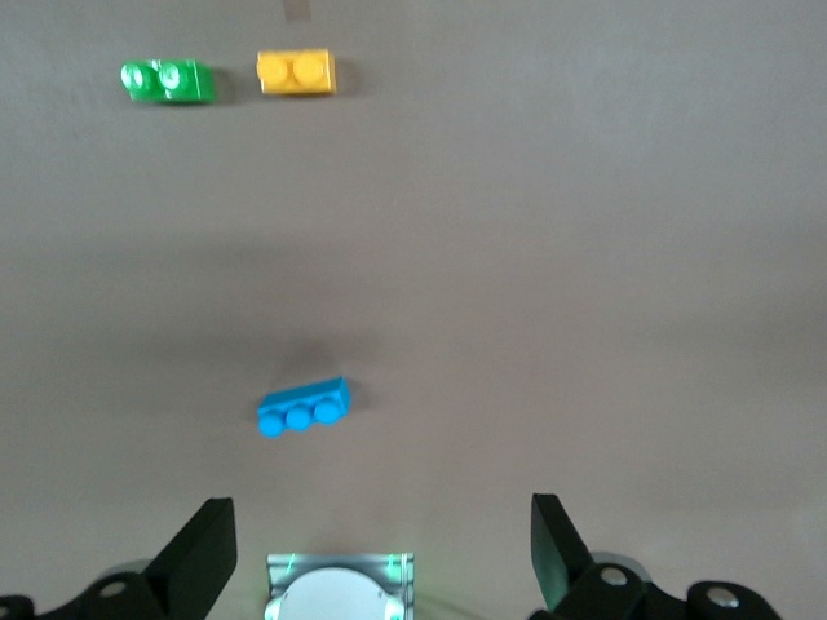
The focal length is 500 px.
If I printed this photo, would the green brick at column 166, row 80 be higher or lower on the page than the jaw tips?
Higher.
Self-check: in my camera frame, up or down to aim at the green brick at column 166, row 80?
Up.
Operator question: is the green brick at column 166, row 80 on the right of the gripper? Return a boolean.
False
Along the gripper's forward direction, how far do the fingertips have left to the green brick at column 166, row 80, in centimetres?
About 28.5 cm.
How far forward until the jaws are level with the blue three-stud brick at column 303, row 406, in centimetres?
About 37.1 cm.
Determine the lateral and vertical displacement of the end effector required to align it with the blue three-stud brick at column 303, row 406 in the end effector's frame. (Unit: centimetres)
11.4 cm to the left, then 6.8 cm down.
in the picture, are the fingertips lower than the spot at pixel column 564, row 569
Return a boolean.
False.
